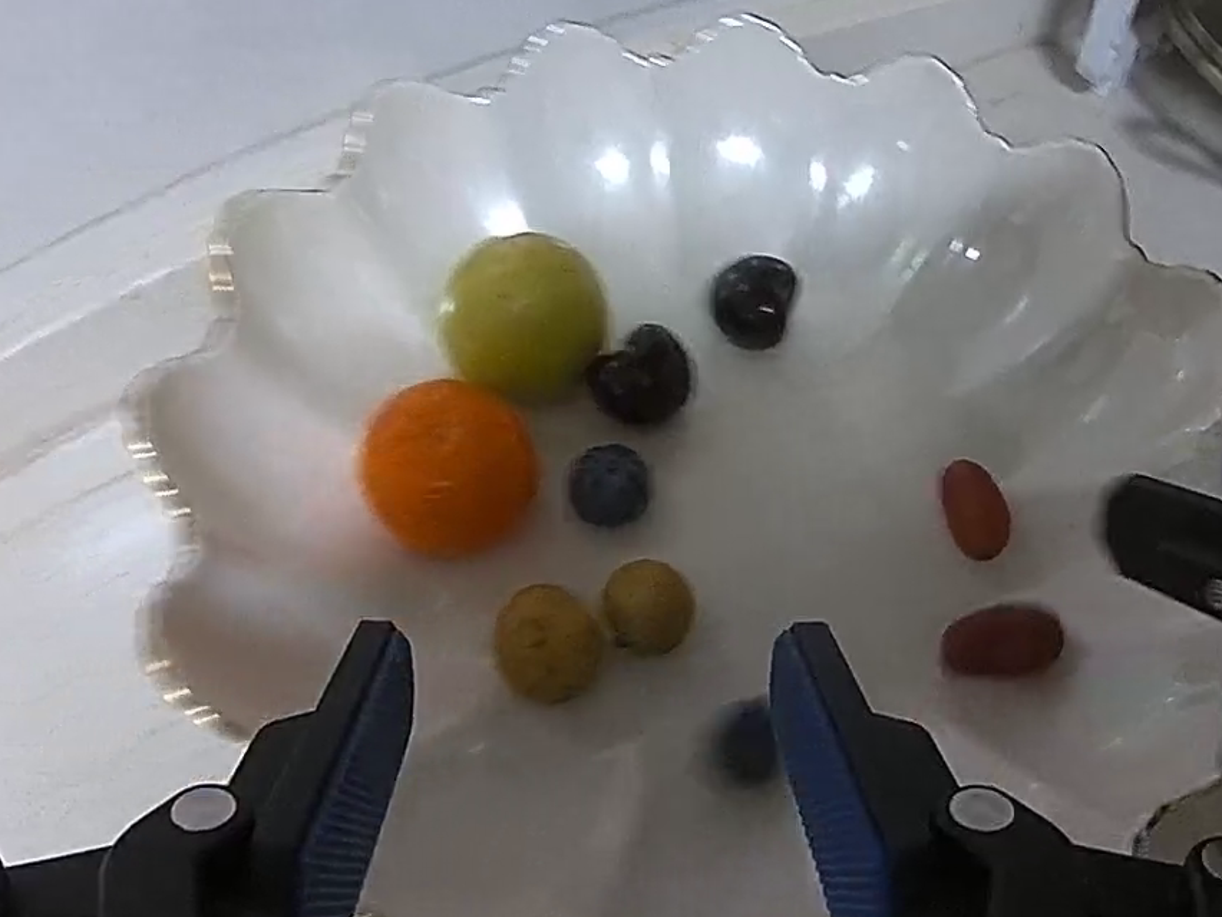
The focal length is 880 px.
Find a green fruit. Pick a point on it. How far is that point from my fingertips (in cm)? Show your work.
Where the fingertips would meet: pixel (590, 647), depth ≈ 13.1 cm
Green fruit: pixel (525, 314), depth ≈ 23.7 cm
Forward = object depth - fingertip depth = 23.7 - 13.1 = 10.6 cm
Right of the fingertips ≈ -1.8 cm
Down from the fingertips ≈ -6.2 cm
Distance = √(forward² + right² + down²) = √(10.6² + (-1.8)² + (-6.2)²) = 12.4 cm
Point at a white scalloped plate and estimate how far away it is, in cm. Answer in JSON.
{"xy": [987, 314], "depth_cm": 25.9}
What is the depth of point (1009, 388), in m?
0.25
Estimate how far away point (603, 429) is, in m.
0.26
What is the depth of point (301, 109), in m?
0.26
